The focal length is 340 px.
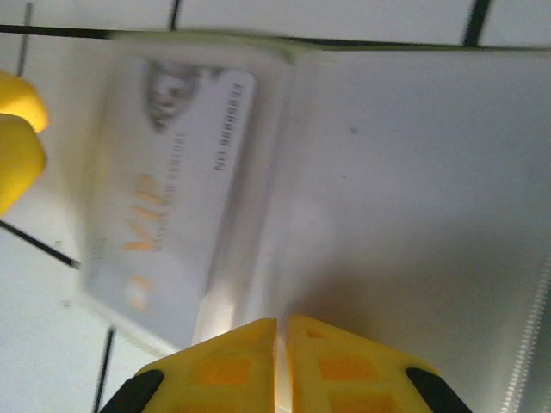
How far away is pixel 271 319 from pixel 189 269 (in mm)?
32

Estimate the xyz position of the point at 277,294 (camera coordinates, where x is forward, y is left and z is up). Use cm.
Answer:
(10.0, -0.1, -2.5)

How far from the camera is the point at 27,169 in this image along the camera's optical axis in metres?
0.090

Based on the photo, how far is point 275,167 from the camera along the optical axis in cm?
9.6

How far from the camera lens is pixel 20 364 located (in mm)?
169

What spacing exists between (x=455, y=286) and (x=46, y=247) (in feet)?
0.560

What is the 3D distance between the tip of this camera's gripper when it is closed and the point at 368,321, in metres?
0.023

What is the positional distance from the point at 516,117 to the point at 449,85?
16mm

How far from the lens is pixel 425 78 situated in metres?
0.084

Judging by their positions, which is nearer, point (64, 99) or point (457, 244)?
point (457, 244)

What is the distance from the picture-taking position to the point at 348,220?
90 mm

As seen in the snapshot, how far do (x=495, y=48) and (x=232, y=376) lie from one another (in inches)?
3.70

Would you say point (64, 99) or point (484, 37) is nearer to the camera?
point (484, 37)

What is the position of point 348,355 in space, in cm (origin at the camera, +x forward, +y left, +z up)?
(7.0, -1.5, -3.0)

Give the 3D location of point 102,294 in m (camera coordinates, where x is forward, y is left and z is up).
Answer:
(0.122, 0.063, -0.031)

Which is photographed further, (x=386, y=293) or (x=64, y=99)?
(x=64, y=99)

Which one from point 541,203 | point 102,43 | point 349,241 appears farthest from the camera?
point 102,43

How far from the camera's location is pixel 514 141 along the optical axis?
73 millimetres

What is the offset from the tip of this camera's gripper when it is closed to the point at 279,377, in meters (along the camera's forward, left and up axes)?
(0.002, 0.001, -0.013)

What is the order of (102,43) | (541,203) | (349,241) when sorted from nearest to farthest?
(541,203), (349,241), (102,43)

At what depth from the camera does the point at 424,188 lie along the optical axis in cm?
8.0

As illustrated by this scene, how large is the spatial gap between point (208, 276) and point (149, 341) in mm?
34

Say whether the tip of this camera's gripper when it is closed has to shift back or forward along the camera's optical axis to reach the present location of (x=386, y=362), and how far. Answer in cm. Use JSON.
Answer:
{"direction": "back", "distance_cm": 2.8}

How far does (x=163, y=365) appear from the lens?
0.066 m

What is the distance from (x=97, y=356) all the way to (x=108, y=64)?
12.3 cm

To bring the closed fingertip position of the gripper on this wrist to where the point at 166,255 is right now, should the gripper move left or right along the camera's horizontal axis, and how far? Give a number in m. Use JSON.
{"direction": "left", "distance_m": 0.037}

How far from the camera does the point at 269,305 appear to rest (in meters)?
0.101
